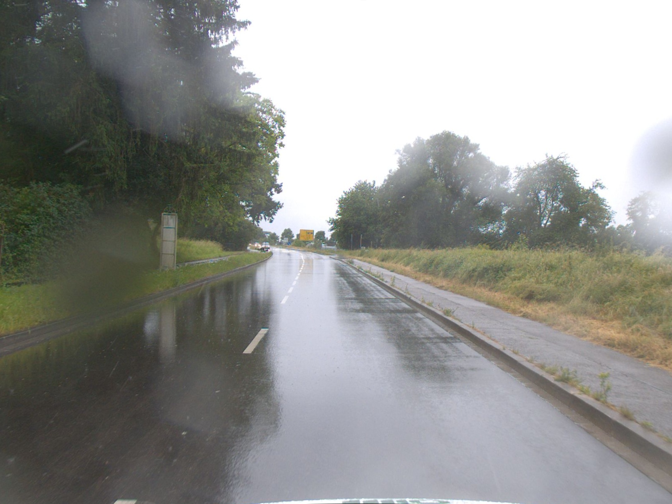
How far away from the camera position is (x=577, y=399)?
6.74m

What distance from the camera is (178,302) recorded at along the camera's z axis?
22975 millimetres

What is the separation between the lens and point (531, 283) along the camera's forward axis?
18.0m

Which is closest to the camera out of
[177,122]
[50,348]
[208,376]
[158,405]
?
[158,405]

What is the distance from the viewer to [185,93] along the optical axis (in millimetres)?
26019

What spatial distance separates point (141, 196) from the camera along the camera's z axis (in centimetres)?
2776

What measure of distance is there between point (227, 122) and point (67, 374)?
37.6 ft

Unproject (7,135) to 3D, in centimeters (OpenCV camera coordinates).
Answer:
(-1233, -419, 2595)

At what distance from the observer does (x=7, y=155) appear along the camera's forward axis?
86.3 ft

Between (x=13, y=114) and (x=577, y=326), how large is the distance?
21.7 metres

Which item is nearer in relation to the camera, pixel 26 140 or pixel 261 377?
pixel 261 377

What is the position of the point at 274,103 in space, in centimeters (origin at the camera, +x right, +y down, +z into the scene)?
(-399, -920, 4419)

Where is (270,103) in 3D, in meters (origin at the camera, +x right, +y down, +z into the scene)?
(-4.21, -9.09, 43.59)

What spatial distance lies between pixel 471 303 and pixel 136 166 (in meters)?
15.4

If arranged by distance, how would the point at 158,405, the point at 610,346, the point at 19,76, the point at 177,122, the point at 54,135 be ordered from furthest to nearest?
the point at 54,135, the point at 177,122, the point at 19,76, the point at 610,346, the point at 158,405

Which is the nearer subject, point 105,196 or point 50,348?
point 50,348

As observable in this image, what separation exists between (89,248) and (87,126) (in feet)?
15.2

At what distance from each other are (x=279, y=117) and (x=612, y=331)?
34.6 metres

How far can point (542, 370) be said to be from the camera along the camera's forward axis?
797cm

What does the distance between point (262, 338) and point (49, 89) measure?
56.9 feet

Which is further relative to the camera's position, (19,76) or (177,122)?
(177,122)

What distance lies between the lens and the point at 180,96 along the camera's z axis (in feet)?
86.7

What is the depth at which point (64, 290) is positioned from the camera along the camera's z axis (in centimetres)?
1555
